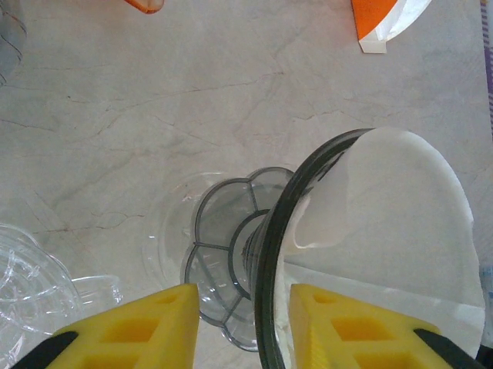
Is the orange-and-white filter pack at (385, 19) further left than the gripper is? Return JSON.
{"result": false}
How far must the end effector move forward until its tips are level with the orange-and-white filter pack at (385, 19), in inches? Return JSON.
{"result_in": 12.4}
